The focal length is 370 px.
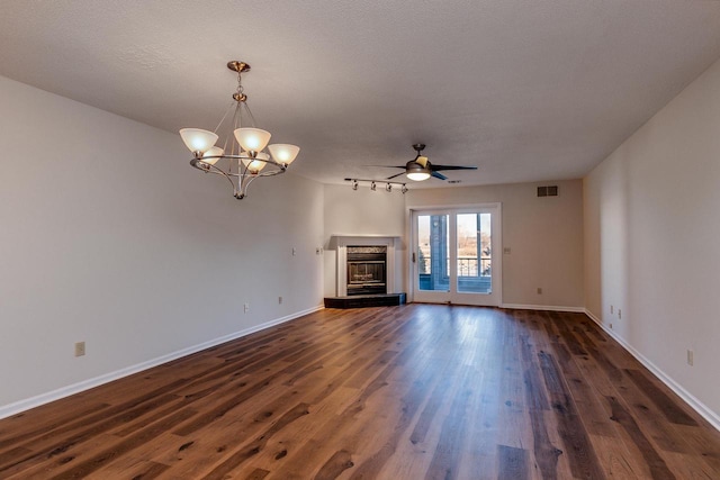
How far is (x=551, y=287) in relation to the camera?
23.2 feet

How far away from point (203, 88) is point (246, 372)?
261 centimetres

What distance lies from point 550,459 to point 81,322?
147 inches

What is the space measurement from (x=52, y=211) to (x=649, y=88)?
4.92m

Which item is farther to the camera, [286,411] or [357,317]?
[357,317]

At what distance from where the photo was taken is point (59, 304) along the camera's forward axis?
3.12 meters

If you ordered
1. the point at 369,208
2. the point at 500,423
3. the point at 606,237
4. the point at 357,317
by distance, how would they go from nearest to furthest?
the point at 500,423 < the point at 606,237 < the point at 357,317 < the point at 369,208

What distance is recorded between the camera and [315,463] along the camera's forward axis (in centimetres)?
214

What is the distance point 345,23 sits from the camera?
209 centimetres

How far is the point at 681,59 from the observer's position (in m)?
2.51

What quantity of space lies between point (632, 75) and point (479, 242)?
5.14 metres

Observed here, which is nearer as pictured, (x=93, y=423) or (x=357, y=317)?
(x=93, y=423)

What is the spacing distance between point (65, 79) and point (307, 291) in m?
4.73

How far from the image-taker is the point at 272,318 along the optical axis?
5805mm

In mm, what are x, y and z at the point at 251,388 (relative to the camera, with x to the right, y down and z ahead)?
(-950, 1299, 3281)

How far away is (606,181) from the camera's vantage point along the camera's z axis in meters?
5.26

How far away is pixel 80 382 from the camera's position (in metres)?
3.24

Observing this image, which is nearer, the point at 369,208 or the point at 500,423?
the point at 500,423

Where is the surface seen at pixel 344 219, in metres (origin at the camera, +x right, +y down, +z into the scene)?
(-0.31, -0.41, 7.65)

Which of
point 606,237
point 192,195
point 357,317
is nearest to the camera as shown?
point 192,195

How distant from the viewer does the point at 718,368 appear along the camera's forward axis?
254cm

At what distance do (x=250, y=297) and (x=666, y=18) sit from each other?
5.03 meters

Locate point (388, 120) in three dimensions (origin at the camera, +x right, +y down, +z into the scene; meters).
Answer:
(0.28, -1.17, 3.69)
